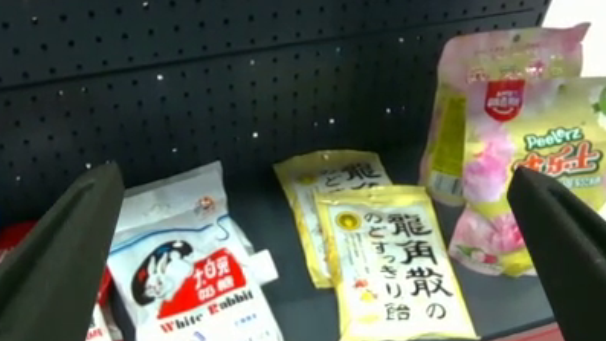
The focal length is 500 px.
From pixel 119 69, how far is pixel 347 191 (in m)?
0.28

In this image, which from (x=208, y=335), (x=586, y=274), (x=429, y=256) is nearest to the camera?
(x=586, y=274)

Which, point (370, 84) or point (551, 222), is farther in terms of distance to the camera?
point (370, 84)

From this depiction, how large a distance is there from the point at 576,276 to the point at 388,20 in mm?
503

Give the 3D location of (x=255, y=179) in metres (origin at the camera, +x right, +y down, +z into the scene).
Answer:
(-0.059, 0.012, 0.623)

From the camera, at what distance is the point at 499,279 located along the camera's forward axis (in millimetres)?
531

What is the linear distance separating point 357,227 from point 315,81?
0.574 ft

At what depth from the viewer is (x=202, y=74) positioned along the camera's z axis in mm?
535

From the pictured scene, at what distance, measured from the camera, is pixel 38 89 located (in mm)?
485

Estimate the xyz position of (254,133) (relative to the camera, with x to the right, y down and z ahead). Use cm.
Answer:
(-5.8, -4.2, 60.1)

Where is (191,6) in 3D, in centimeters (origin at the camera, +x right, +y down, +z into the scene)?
(-10.7, -15.7, 49.0)

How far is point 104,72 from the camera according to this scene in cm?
50.0

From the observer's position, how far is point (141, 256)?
472 millimetres

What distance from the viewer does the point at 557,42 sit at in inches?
20.78

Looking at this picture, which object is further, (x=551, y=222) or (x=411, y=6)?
(x=411, y=6)

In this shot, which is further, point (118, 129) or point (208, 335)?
point (118, 129)

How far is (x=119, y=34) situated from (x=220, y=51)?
0.329 ft

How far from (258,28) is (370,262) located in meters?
0.27

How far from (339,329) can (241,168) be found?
241 millimetres

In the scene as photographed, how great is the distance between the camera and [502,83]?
0.46 metres

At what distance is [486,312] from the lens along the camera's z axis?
50.0cm

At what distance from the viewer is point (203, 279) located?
464mm

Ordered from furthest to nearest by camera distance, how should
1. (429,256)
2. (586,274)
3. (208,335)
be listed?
(429,256) → (208,335) → (586,274)
